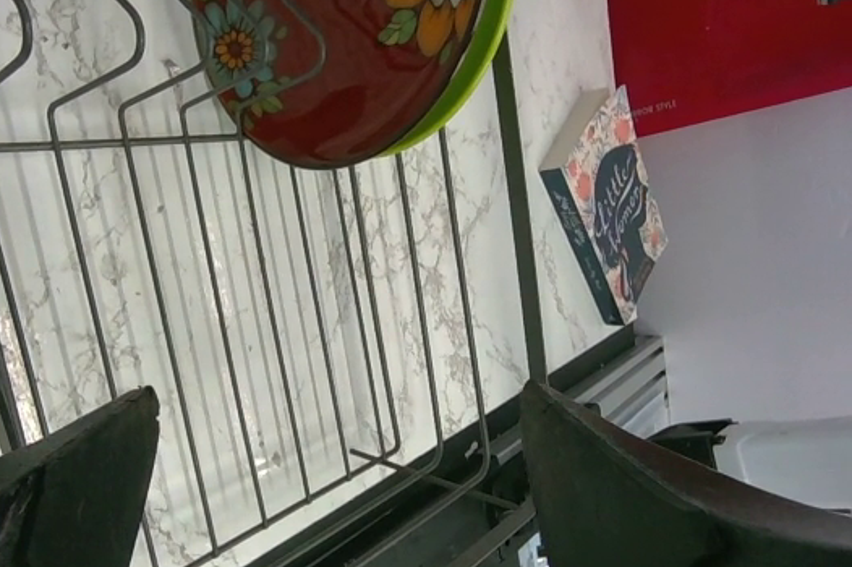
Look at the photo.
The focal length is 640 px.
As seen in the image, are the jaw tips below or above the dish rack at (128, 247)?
Below
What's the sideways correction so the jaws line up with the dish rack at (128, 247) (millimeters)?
Left 97 millimeters
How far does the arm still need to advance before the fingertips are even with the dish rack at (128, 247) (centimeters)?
13.2 centimeters
